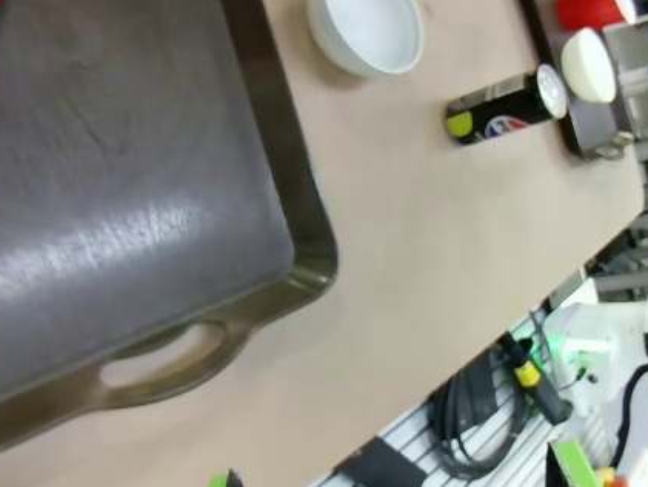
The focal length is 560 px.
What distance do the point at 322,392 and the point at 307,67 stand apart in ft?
0.827

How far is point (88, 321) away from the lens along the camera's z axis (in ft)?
0.967

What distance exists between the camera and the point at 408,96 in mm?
515

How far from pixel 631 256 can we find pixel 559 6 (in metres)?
2.084

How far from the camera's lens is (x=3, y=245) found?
26.8 cm

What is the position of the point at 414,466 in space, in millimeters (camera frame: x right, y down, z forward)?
(107, 269, 633)

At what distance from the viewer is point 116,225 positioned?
0.314 meters

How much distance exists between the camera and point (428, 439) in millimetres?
684

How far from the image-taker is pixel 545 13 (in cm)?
76.1

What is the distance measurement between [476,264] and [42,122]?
41.9 cm

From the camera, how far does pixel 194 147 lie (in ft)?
1.169

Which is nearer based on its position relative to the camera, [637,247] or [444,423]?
[444,423]

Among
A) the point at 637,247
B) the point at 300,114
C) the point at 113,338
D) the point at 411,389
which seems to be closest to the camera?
the point at 113,338

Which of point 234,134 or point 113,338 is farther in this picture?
point 234,134

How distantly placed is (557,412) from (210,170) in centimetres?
72.5

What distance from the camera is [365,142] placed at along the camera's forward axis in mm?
466

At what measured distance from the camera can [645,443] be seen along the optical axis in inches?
43.77

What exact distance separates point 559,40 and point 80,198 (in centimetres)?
75.3

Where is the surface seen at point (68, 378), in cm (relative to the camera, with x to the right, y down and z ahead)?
(-14.2, 7.3, 28.0)

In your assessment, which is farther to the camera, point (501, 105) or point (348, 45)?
point (501, 105)

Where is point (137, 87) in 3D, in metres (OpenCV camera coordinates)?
(-0.119, -0.098, 0.332)

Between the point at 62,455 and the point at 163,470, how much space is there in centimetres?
6.5

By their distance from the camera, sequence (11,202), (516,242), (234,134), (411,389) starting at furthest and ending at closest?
(516,242), (411,389), (234,134), (11,202)
